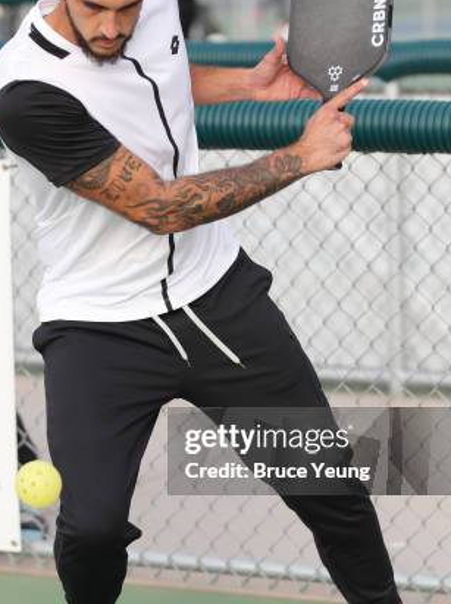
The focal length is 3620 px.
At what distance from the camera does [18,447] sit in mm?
10629

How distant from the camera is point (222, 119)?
32.1 feet

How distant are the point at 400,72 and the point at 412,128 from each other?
4651mm

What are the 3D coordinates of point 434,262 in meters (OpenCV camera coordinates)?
(0.82, -0.16, 14.21)

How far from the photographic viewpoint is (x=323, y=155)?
7263 mm

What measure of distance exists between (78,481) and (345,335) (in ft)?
20.8

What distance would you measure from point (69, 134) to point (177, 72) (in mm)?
407

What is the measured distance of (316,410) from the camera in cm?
811

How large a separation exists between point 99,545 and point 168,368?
0.44 metres

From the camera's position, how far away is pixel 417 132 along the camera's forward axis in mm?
9261

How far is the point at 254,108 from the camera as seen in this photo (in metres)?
9.71

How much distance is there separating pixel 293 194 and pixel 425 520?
3.06m

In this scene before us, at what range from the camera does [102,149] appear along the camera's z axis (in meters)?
7.41

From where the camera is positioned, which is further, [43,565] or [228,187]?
[43,565]

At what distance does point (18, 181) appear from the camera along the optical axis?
44.6 ft

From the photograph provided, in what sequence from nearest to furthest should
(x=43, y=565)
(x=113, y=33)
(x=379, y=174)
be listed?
(x=113, y=33), (x=43, y=565), (x=379, y=174)

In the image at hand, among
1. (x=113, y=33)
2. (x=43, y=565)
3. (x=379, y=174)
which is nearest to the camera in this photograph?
(x=113, y=33)

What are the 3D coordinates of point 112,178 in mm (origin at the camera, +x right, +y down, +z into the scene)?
(-232, -253, 7420)

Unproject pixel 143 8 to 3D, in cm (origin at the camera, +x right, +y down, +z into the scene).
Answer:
(-18, -63, 773)

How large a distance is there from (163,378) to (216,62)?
7.41 meters

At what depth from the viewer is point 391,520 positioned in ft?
37.6

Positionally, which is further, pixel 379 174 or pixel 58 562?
pixel 379 174

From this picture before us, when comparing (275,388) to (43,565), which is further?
(43,565)
